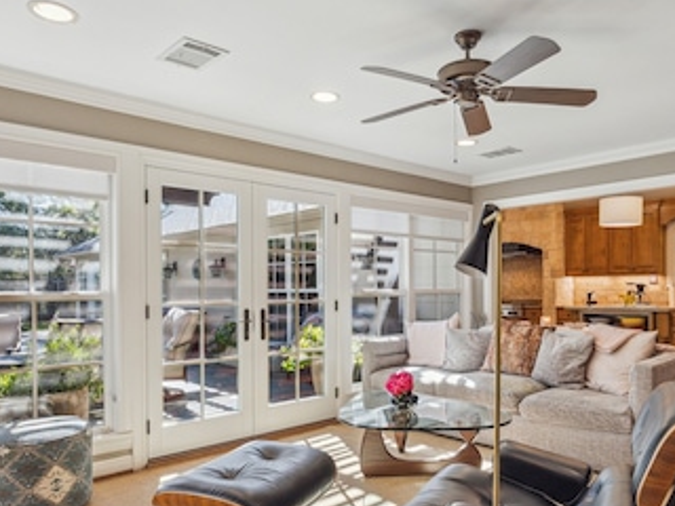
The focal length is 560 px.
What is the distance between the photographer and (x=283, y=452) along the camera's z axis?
108 inches

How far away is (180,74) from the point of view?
3.46 meters

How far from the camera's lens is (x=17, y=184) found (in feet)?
11.4

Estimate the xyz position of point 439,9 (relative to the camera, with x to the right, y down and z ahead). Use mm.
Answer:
(470, -1082, 2585)

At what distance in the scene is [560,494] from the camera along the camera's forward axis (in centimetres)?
218

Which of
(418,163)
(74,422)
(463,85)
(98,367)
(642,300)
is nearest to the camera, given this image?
(463,85)

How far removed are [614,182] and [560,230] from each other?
2.99 metres

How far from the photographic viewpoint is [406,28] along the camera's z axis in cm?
278

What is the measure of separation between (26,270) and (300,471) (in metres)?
2.16

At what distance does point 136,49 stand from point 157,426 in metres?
2.39

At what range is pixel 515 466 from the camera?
2.28 meters

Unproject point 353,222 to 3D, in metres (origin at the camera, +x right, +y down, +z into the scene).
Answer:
(0.17, -0.26, 5.20)

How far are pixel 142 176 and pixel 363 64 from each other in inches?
66.6

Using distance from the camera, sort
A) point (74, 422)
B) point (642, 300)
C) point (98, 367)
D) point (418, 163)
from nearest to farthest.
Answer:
point (74, 422) → point (98, 367) → point (418, 163) → point (642, 300)

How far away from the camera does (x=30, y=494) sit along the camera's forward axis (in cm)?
288

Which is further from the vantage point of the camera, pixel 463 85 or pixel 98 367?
pixel 98 367

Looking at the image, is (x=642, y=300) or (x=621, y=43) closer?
(x=621, y=43)

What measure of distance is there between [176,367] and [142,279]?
679mm

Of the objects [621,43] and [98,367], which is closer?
[621,43]

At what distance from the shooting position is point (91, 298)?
148 inches

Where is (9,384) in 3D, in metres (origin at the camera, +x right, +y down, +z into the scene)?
(-1.91, 0.79, 3.44)

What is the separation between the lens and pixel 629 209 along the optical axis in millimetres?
5589

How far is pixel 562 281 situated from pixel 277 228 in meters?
5.18
